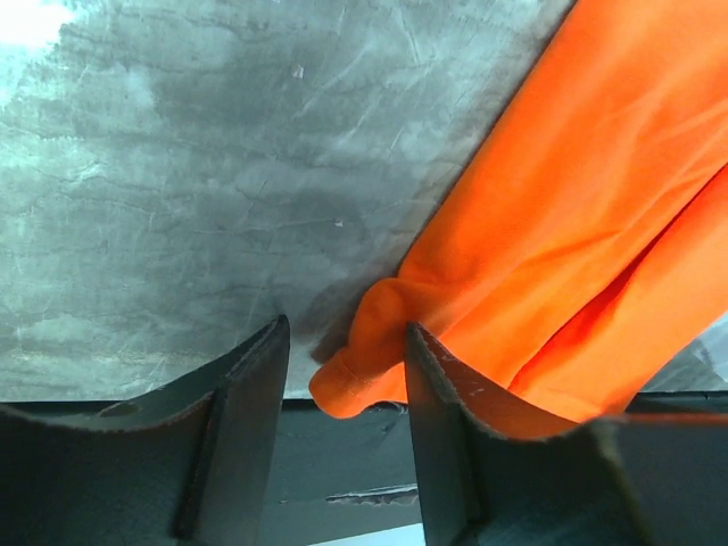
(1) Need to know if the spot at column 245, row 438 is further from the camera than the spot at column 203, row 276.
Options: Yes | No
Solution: No
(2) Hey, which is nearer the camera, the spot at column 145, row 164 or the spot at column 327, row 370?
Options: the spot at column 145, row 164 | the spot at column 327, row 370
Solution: the spot at column 145, row 164
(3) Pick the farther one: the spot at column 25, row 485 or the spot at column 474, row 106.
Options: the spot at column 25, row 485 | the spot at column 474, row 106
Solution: the spot at column 474, row 106
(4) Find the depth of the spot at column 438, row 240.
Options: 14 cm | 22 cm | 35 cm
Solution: 14 cm
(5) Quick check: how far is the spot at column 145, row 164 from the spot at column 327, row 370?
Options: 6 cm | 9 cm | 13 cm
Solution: 9 cm
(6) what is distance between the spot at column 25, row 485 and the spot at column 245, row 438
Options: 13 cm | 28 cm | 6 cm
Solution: 6 cm
